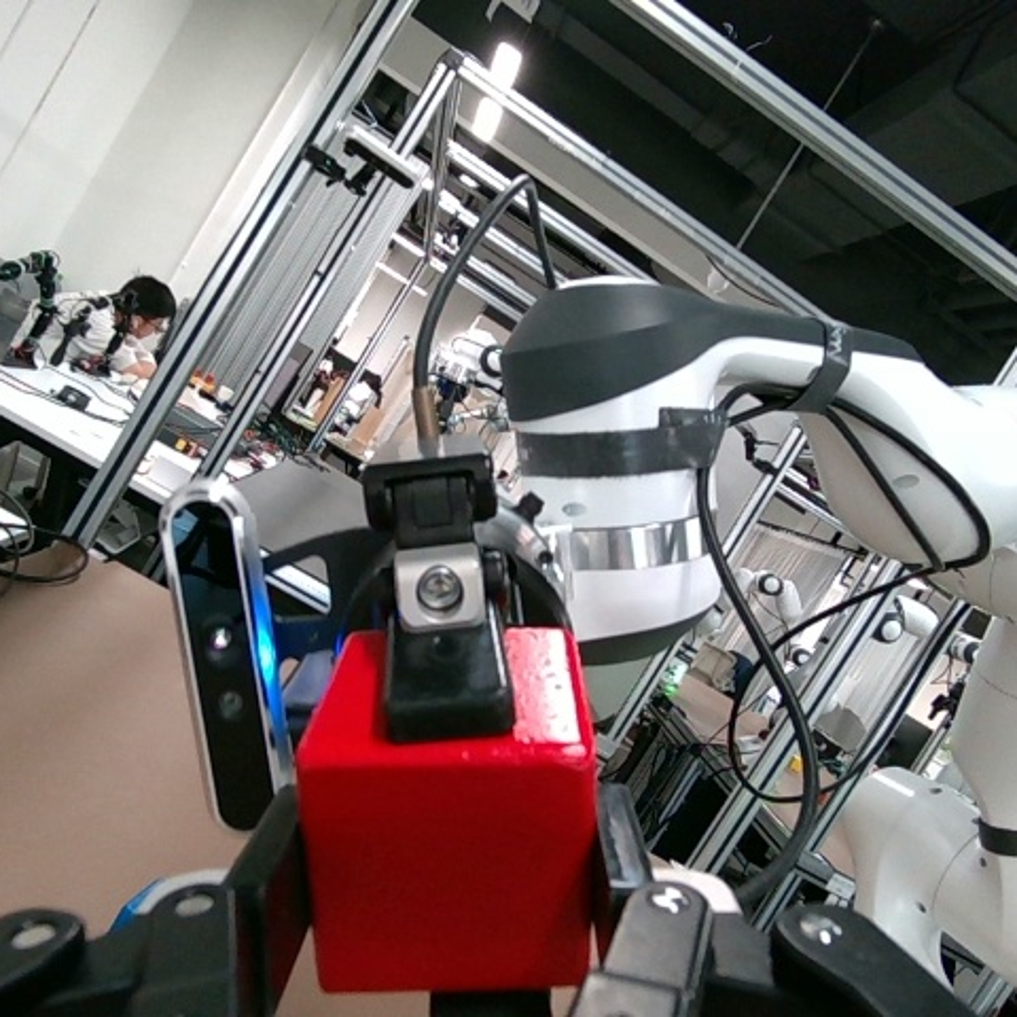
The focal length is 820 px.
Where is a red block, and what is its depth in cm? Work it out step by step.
Location: (450, 848)
Edges: (302, 815), (594, 807)
Apparent span = √((594 − 302)² + (815 − 807)²) = 292 px
Physical span ≈ 4.6 cm
Depth = focal length × physical span / apparent span = 820 × 4.6 / 292 = 12.9 cm
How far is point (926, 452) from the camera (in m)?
0.468
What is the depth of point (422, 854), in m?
0.131
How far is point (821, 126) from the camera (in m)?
1.345
